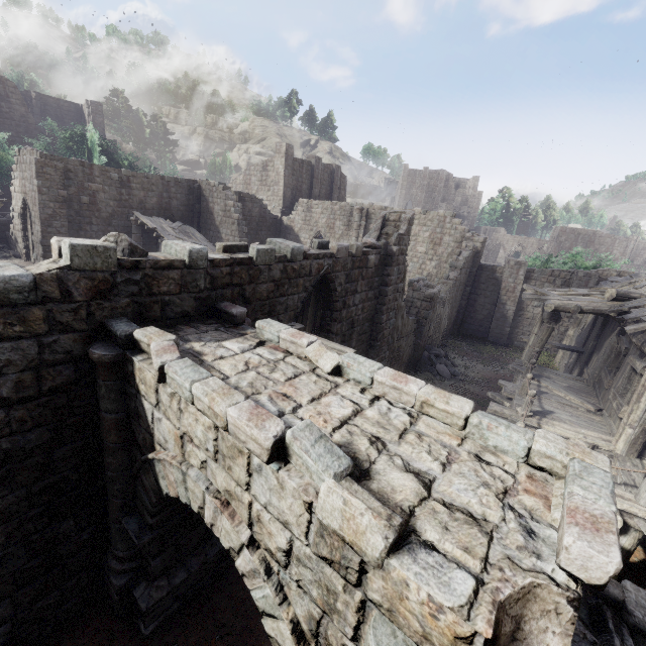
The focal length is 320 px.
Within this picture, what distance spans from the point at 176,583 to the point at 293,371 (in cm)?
446

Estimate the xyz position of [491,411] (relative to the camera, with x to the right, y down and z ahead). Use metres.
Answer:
(4.93, 2.59, 9.48)

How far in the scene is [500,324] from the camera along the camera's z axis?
81.3ft

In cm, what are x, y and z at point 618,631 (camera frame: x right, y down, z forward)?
(246, 257, 269)

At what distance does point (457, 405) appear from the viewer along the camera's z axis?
3412 mm

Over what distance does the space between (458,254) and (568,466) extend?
21622mm

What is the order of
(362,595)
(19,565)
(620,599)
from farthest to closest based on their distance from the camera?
1. (19,565)
2. (620,599)
3. (362,595)

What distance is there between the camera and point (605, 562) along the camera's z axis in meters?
1.93

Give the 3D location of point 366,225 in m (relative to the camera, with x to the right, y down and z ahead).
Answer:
(3.86, -8.56, 28.38)

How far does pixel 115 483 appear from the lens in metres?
4.89

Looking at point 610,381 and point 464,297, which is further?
point 464,297

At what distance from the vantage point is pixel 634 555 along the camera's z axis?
26.0 feet

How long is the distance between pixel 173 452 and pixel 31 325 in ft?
7.48

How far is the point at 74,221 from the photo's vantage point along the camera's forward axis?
784 inches

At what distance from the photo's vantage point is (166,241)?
5.48 meters

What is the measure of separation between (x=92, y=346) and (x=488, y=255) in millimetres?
74334

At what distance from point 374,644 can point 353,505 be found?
0.79 meters

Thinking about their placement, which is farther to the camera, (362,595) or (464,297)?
(464,297)

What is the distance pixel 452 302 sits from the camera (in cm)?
2262

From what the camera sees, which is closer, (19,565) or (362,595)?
(362,595)

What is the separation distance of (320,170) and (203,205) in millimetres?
16594

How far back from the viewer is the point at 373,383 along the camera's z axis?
13.2 feet

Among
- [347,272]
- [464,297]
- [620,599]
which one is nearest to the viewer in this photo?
[620,599]
